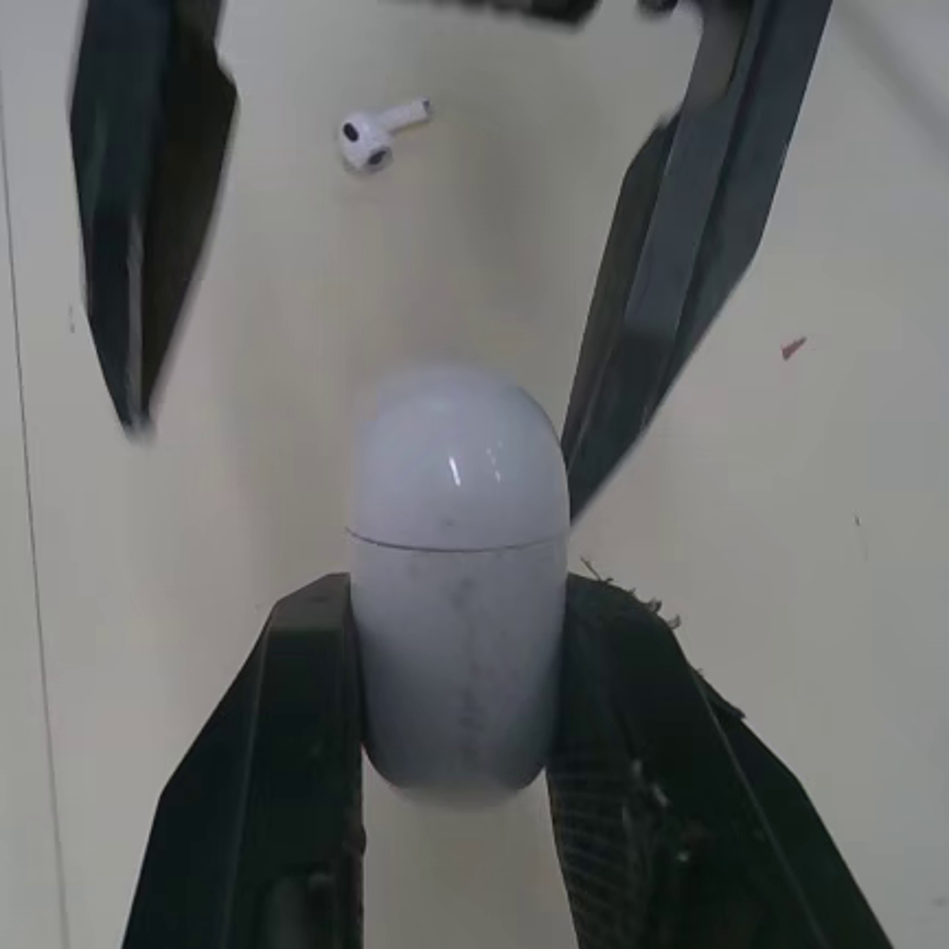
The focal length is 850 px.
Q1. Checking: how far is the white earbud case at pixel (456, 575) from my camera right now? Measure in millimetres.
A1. About 74 millimetres.

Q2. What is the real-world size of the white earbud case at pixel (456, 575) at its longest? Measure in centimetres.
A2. It's 4.1 centimetres long.

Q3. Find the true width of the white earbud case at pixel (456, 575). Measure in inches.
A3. roughly 0.8 inches

